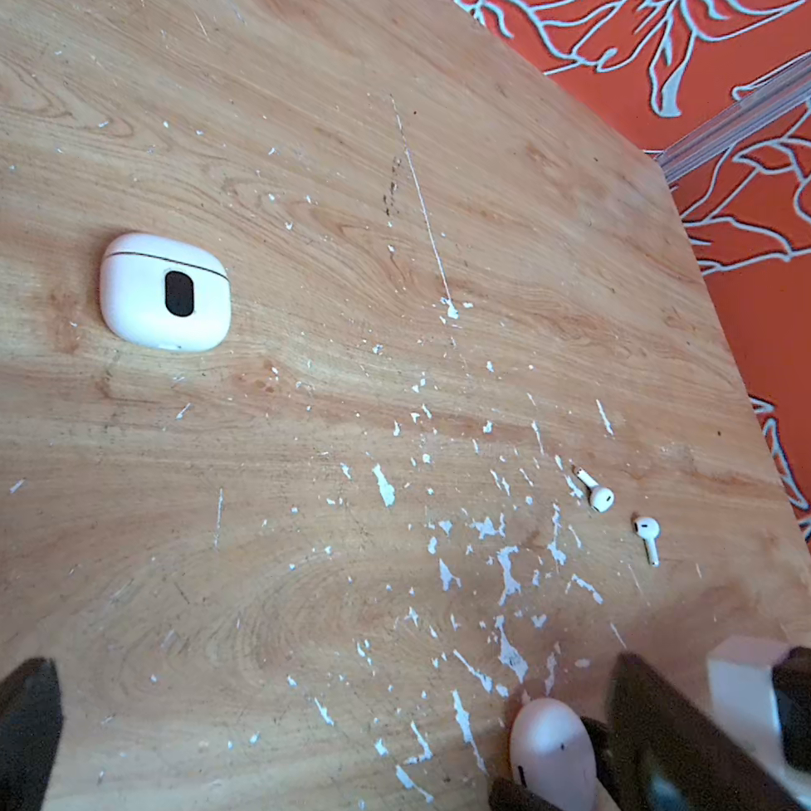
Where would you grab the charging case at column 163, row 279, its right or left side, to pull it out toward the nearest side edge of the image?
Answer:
Left
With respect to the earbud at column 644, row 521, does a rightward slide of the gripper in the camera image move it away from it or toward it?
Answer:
Toward it
